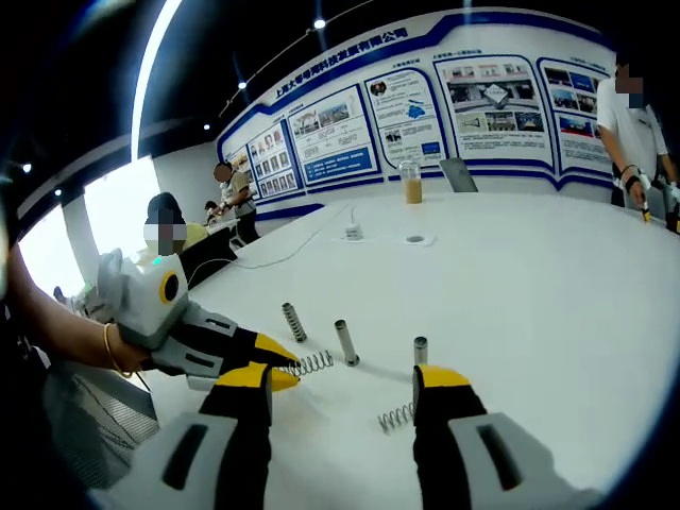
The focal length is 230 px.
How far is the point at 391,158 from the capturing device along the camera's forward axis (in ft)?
6.96

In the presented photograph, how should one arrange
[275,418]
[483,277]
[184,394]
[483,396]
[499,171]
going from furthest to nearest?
[499,171] > [483,277] > [184,394] > [275,418] > [483,396]

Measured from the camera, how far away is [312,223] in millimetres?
909

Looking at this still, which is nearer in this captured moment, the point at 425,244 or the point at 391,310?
the point at 391,310

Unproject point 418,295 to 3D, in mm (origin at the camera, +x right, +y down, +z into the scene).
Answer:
(110, 49, 316)

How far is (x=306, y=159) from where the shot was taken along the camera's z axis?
2749 millimetres

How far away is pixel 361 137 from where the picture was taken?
7.128 ft

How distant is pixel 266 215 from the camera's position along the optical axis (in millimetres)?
3894

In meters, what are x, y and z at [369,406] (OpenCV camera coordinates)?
(0.024, 0.134, 0.177)

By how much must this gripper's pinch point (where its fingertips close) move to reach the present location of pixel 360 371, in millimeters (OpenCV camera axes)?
(14, 54, 94)

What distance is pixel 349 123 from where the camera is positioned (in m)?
2.16

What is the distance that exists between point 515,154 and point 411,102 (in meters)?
1.09

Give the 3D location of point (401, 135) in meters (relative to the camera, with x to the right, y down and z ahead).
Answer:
(0.574, -1.276, 1.926)

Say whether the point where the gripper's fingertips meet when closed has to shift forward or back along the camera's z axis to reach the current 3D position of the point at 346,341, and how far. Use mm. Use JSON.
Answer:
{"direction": "forward", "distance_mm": 91}

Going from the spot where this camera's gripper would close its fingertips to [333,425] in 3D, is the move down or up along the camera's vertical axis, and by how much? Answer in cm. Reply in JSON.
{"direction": "down", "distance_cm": 8.6}

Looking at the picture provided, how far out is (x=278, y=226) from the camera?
383.3 centimetres

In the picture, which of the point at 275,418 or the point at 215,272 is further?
the point at 215,272

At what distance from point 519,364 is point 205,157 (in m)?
5.36

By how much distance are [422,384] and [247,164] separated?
4277 mm

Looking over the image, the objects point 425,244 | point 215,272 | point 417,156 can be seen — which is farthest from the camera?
point 417,156

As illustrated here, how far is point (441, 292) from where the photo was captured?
307 millimetres

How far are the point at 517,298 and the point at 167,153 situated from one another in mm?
5269

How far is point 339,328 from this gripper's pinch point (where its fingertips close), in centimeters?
8.5

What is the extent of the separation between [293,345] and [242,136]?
13.612ft

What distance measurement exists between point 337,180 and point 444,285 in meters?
2.58

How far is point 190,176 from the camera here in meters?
3.60

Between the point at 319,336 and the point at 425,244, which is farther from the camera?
the point at 425,244
